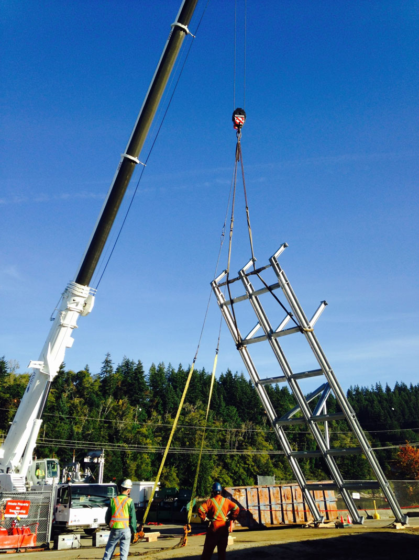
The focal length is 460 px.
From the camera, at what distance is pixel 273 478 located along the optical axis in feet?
67.3

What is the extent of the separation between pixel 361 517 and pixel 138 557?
7.42 m

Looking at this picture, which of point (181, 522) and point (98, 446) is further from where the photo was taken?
point (98, 446)

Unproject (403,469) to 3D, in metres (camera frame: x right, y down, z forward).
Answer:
(32.94, 32.14, 78.56)

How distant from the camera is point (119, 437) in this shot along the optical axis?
74.0 m

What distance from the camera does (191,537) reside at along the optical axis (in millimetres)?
15227

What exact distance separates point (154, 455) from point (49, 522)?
216ft

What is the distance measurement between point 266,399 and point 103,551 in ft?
21.1

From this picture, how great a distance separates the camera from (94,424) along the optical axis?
7475cm

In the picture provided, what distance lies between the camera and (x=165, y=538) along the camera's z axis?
1563 centimetres

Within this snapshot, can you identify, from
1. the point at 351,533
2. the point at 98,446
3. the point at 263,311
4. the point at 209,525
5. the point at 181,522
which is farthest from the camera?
the point at 98,446

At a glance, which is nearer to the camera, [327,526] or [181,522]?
[327,526]

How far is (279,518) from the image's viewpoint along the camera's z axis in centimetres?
1652

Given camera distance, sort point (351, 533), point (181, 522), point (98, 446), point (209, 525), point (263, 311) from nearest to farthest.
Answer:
point (209, 525)
point (351, 533)
point (263, 311)
point (181, 522)
point (98, 446)

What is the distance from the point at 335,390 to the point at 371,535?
3.68m

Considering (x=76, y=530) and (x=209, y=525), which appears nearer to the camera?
(x=209, y=525)

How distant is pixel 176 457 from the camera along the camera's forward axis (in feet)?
238

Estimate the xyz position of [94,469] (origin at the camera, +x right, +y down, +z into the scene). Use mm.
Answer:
(-5303, 8717, 21250)

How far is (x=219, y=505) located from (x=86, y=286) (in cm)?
862

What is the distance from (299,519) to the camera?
1683cm

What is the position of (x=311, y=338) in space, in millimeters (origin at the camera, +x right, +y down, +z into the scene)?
(2949, 1691, 13398)

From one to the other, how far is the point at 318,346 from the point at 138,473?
61.9 m

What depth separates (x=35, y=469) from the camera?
54.1ft
